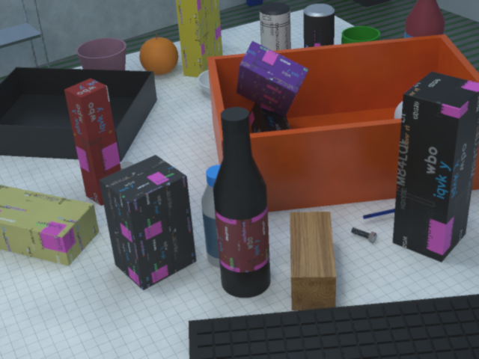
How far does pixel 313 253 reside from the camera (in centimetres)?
87.3

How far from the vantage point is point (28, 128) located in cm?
115.6

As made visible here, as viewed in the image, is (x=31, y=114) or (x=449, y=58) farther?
(x=31, y=114)

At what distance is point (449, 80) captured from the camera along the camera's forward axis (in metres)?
0.861

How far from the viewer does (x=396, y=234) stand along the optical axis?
3.109ft

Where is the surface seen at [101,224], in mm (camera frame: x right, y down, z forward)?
(-188, 62, 1027)

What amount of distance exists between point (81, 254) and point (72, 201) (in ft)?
0.238

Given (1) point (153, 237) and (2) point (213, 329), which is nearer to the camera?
(2) point (213, 329)

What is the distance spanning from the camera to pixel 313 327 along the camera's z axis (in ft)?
2.689

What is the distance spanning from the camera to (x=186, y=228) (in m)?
0.914

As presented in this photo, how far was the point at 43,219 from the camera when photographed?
96.3 cm

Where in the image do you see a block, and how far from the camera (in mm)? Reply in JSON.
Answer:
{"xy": [312, 261], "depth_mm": 861}

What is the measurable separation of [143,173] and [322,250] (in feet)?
0.748

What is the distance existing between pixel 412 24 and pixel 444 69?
0.094m

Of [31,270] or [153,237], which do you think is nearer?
[153,237]

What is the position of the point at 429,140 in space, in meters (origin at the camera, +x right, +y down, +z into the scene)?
(0.213, -0.044, 0.848)

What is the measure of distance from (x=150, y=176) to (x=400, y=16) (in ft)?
10.228

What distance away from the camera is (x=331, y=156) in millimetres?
991
